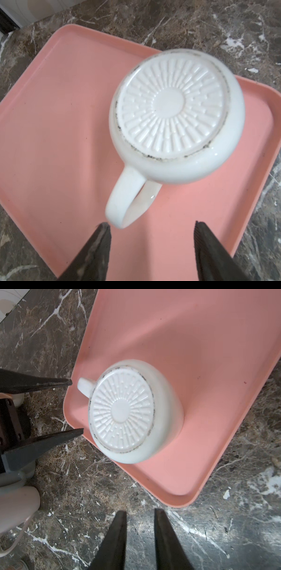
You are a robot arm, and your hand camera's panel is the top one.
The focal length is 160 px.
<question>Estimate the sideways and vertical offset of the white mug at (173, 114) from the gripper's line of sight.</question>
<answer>Go 0.014 m right and 0.057 m up.</answer>
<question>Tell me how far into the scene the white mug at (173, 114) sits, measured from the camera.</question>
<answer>The camera is 0.099 m from the white mug at (173, 114).</answer>
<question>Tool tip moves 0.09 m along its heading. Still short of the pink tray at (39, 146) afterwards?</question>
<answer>yes</answer>
